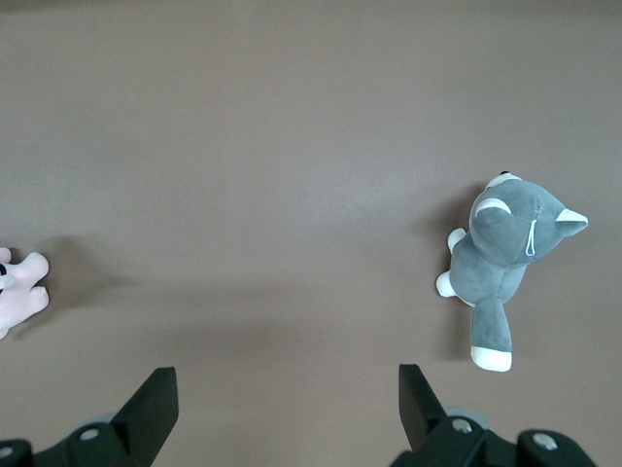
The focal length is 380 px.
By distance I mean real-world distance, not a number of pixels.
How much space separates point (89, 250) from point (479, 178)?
25.42 inches

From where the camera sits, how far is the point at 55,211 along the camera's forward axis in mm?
602

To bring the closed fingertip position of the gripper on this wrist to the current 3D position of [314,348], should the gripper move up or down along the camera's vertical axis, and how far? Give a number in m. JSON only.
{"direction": "down", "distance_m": 0.126}

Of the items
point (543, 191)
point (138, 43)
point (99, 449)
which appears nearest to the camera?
point (99, 449)

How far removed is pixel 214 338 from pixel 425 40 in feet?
1.951

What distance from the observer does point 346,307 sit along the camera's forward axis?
615mm

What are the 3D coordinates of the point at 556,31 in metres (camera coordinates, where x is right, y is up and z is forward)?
(0.400, 0.335, 0.613)

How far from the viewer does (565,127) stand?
61.5cm

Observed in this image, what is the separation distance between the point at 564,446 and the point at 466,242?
491 millimetres

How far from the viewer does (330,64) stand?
0.607m

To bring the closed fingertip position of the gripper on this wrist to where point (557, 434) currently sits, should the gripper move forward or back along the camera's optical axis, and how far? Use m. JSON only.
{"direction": "back", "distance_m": 0.066}

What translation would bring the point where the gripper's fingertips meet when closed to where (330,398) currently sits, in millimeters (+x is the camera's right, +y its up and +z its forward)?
(40, -209, 453)

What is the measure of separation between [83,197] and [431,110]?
1.914ft

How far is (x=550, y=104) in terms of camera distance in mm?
615

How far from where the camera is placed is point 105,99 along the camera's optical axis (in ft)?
1.974

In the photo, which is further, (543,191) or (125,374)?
(125,374)

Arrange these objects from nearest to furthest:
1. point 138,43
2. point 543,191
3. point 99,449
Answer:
point 99,449
point 543,191
point 138,43

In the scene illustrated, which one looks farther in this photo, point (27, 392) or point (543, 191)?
point (27, 392)

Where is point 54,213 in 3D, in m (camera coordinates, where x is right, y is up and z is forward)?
(-0.418, 0.035, 0.602)

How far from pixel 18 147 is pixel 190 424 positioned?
528 mm

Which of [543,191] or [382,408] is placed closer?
[543,191]

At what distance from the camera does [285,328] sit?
2.013 ft

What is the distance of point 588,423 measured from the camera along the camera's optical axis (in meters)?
0.624

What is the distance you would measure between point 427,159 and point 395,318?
266 mm

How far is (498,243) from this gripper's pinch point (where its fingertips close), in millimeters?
410

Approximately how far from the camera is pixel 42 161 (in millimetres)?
601

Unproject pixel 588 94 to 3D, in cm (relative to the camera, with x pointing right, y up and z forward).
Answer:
(45.4, 23.1, 61.5)
